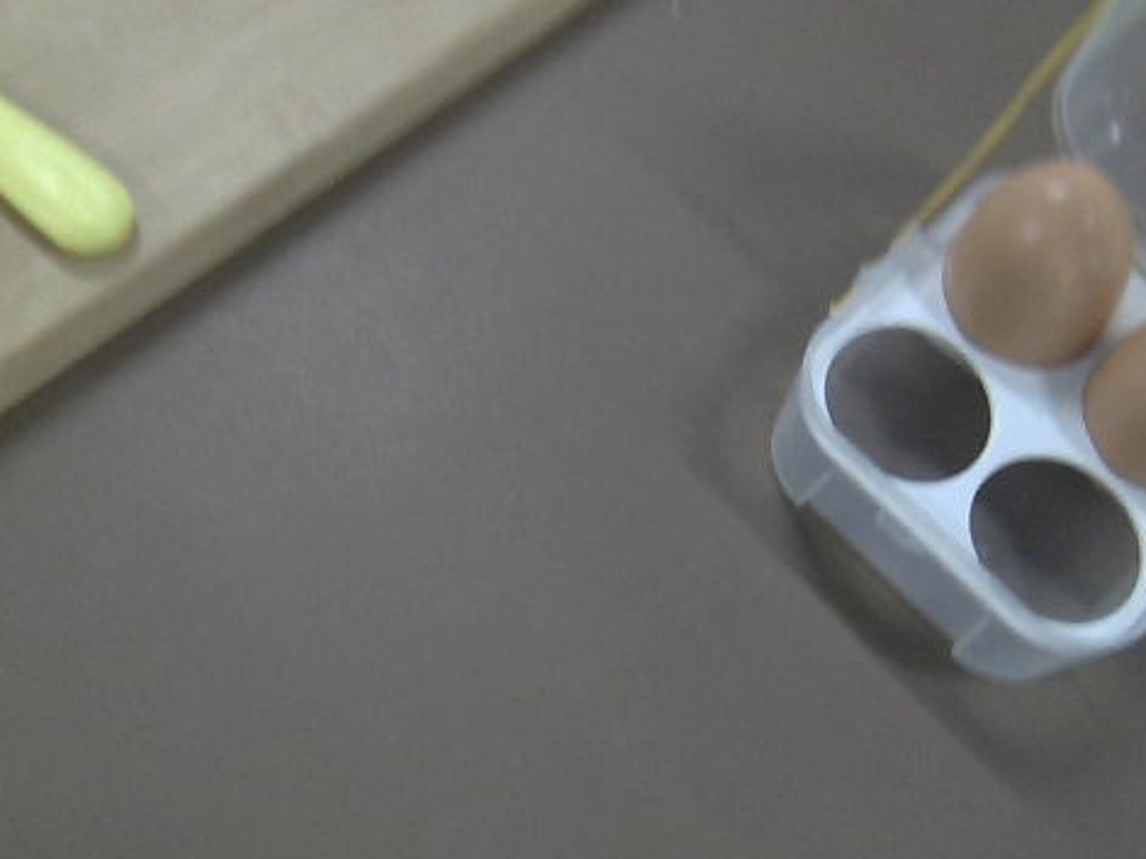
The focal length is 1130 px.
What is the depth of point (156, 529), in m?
0.279
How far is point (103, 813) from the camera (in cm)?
25.7
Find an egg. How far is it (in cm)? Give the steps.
Location: (1040, 261)
Edge pixels: (968, 221), (1120, 298)
Apparent size = √((1120 - 968)² + (298 - 221)²) = 170 px
Real size ≈ 4.1 cm
Depth = focal length · real size / apparent size = 1130 · 4.1 / 170 = 27.3 cm
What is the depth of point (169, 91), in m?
0.300
